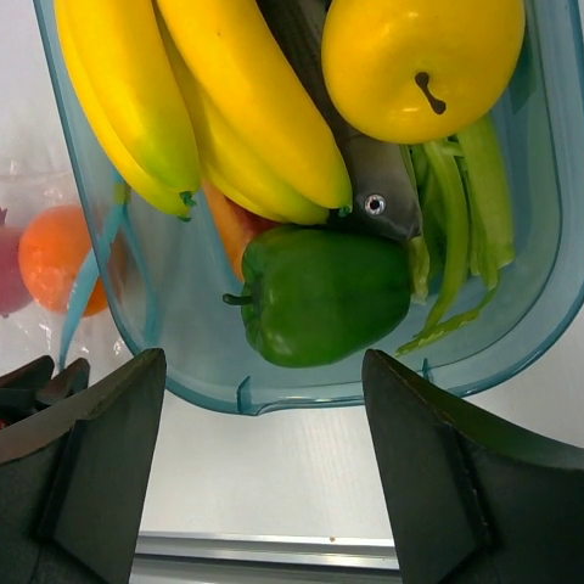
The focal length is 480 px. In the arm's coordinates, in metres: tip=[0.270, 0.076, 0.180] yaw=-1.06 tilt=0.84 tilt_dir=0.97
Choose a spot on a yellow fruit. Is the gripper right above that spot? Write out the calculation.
Yellow fruit: at (415, 69)
Where the gripper would land: (349, 311)
Offset right in the picture ≈ 0.032 m
Offset up in the picture ≈ 0.102 m
Picture right, in the arm's axes = (cos(yaw), sin(yaw)) = (cos(-1.06), sin(-1.06)) = (0.489, -0.872)
Picture up, in the arm's axes = (-sin(yaw), cos(yaw)) = (0.872, 0.489)
Move = offset right × picture right + offset up × picture up = 0.032 × (0.489, -0.872) + 0.102 × (0.872, 0.489) = (0.105, 0.022) m
Target = tip + move = (0.270, 0.076) + (0.105, 0.022) = (0.375, 0.098) m
Distance to move = √(0.105² + 0.022²) = 0.107 m
Lined up (within 0.02 m)? 0.107 ≥ 0.02, so no
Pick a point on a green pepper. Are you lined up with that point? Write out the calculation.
Green pepper: at (326, 292)
Where the gripper would land: (349, 311)
Offset right in the picture ≈ -0.010 m
Offset up in the picture ≈ 0.010 m
Picture right, in the arm's axes = (cos(yaw), sin(yaw)) = (cos(-1.06), sin(-1.06)) = (0.489, -0.872)
Picture up, in the arm's axes = (-sin(yaw), cos(yaw)) = (0.872, 0.489)
Move = offset right × picture right + offset up × picture up = -0.010 × (0.489, -0.872) + 0.010 × (0.872, 0.489) = (0.004, 0.014) m
Target = tip + move = (0.270, 0.076) + (0.004, 0.014) = (0.274, 0.090) m
Distance to move = √(0.004² + 0.014²) = 0.015 m
Lined up (within 0.02 m)? 0.015 < 0.02, so yes
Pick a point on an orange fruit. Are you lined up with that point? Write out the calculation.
Orange fruit: at (56, 243)
Where the gripper would land: (349, 311)
Offset right in the picture ≈ -0.212 m
Offset up in the picture ≈ 0.032 m
Picture right, in the arm's axes = (cos(yaw), sin(yaw)) = (cos(-1.06), sin(-1.06)) = (0.489, -0.872)
Picture up, in the arm's axes = (-sin(yaw), cos(yaw)) = (0.872, 0.489)
Move = offset right × picture right + offset up × picture up = -0.212 × (0.489, -0.872) + 0.032 × (0.872, 0.489) = (-0.076, 0.201) m
Target = tip + move = (0.270, 0.076) + (-0.076, 0.201) = (0.194, 0.277) m
Distance to move = √((-0.076)² + 0.201²) = 0.215 m
Lined up (within 0.02 m)? 0.215 ≥ 0.02, so no
